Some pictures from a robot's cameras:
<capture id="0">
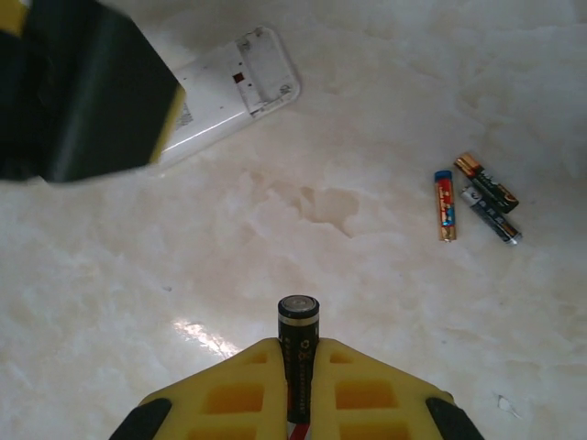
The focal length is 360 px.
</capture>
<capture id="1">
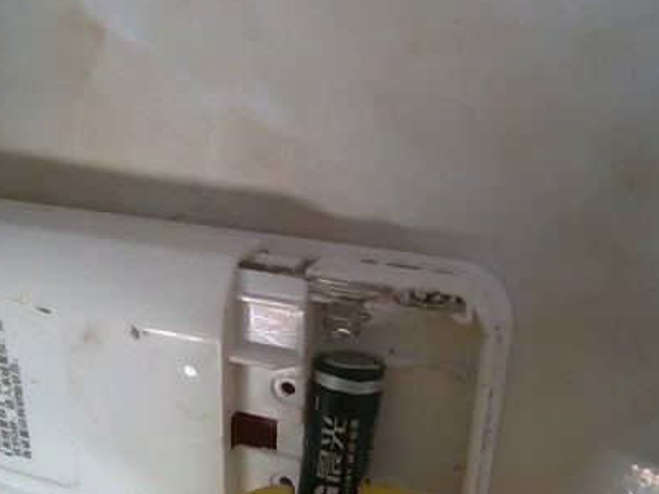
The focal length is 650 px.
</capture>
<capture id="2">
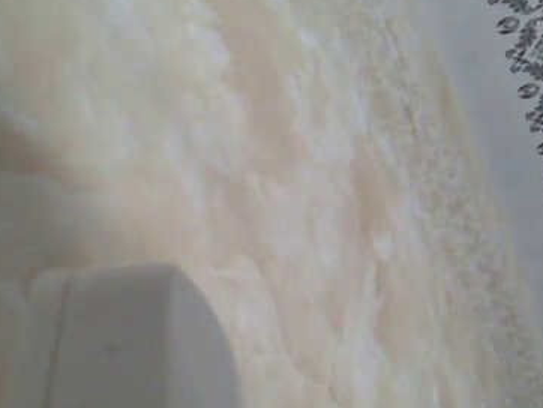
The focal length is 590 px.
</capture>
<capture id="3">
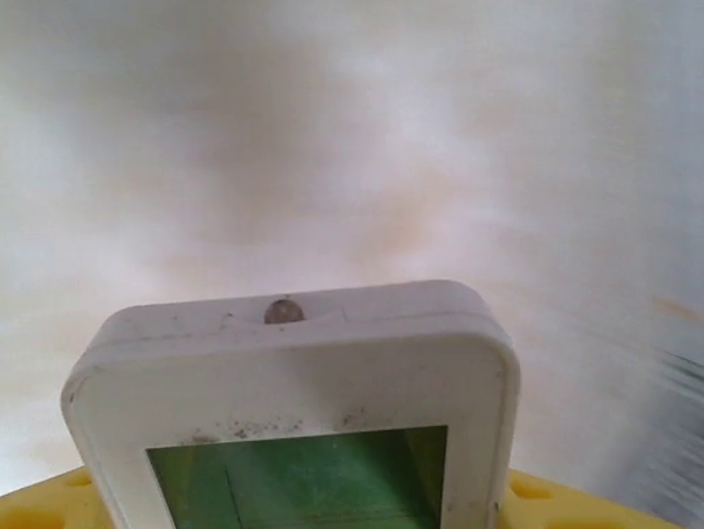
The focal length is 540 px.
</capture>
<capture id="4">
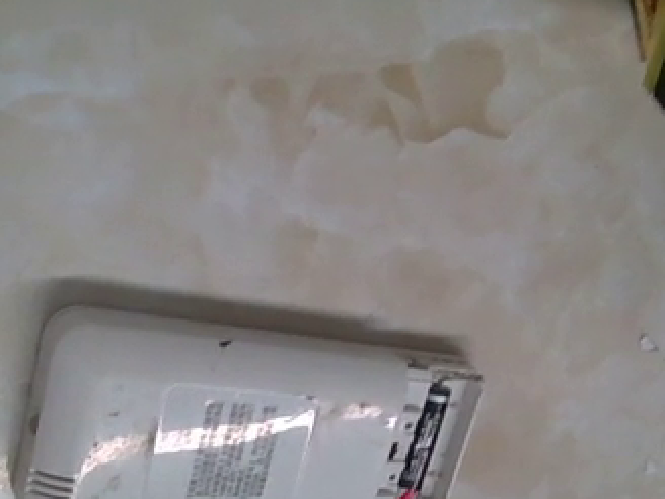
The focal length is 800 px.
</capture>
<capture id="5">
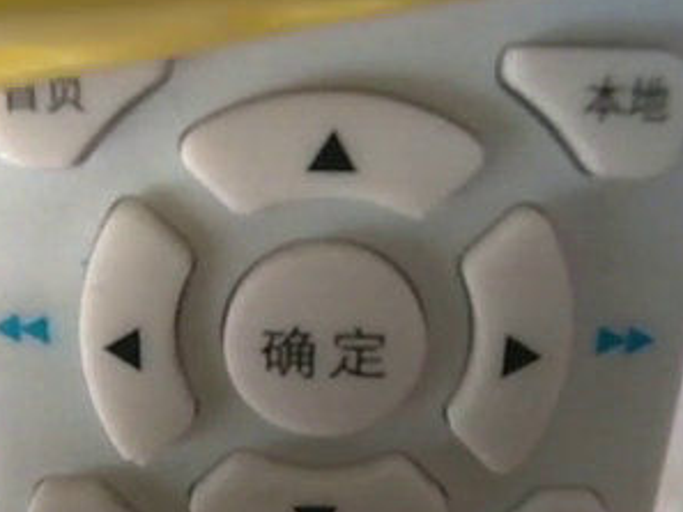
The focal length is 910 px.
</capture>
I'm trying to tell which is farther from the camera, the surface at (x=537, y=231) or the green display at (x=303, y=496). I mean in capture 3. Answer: the surface at (x=537, y=231)
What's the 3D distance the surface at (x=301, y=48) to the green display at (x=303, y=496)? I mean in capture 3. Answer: around 164 mm
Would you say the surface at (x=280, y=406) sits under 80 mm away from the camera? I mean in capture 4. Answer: no
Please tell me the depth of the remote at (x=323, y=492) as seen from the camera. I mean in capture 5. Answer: around 61 mm
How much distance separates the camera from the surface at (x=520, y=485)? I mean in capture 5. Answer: around 62 mm
